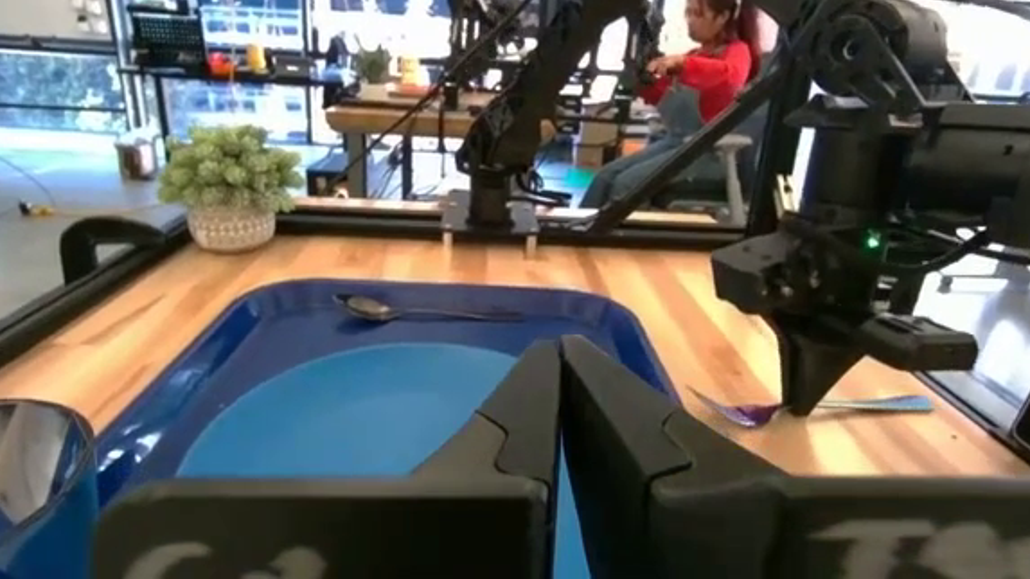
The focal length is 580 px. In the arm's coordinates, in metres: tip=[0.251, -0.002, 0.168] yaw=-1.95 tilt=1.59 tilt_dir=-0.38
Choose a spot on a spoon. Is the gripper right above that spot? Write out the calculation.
Spoon: pixel (365, 308)
Going straight down, the gripper lands: below the image
Error right in the image ≈ -0.122 m
Error up in the image ≈ 0.383 m
Image right, in the arm's axes = (cos(yaw), sin(yaw)) = (cos(-1.95), sin(-1.95)) = (-0.370, -0.929)
Image up, in the arm's axes = (-sin(yaw), cos(yaw)) = (0.929, -0.370)
Move = error right × image right + error up × image up = -0.122 × (-0.370, -0.929) + 0.383 × (0.929, -0.370) = (0.401, -0.028) m
New position = tip + move = (0.251, -0.002) + (0.401, -0.028) = (0.652, -0.030) m
Distance to move = √(0.401² + (-0.028)²) = 0.402 m
Lined up (within 0.02 m)? 0.402 ≥ 0.02, so no
